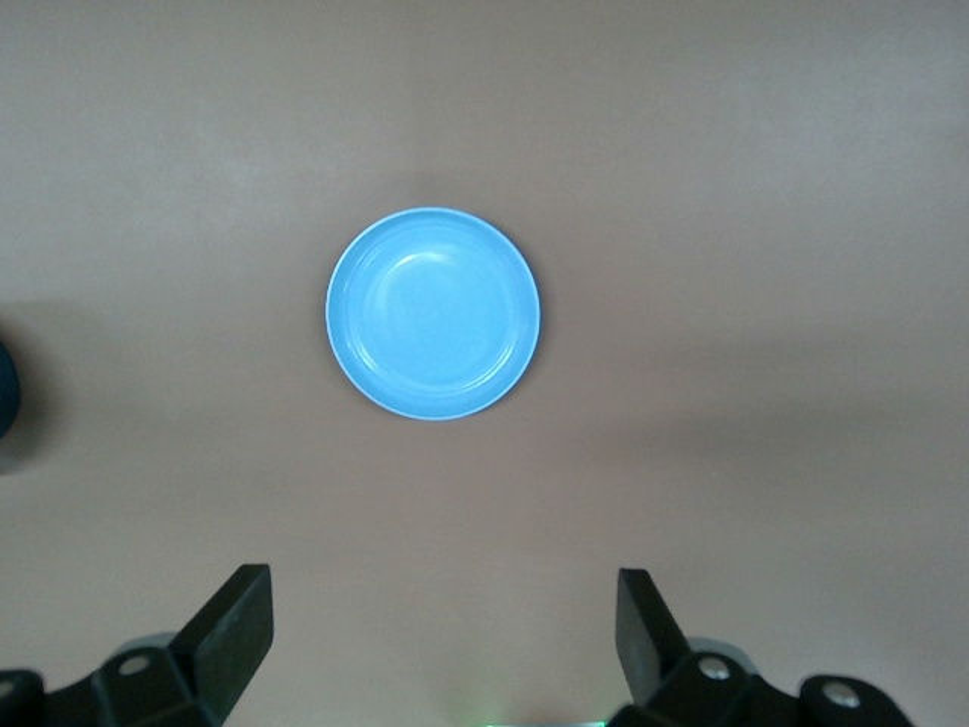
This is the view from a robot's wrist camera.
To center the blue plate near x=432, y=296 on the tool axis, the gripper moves 3.8cm to the left and 8.0cm up.
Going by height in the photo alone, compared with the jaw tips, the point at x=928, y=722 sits lower.
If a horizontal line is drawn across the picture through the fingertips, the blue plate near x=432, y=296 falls above it.
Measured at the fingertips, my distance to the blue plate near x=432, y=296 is 41.4cm.
